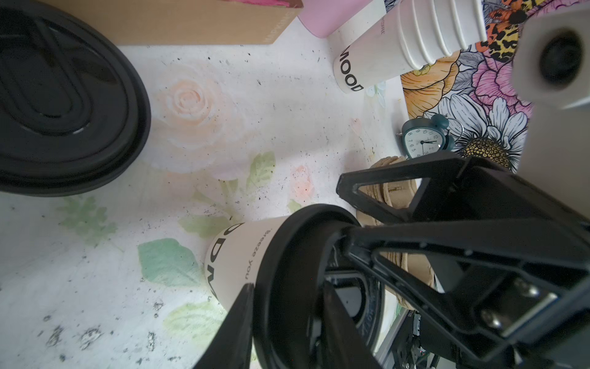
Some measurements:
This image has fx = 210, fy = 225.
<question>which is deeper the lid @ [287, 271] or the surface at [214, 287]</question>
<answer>the surface at [214, 287]</answer>
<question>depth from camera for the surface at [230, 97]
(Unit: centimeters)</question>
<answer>20.6 cm</answer>
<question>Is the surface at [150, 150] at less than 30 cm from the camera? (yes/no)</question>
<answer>yes</answer>
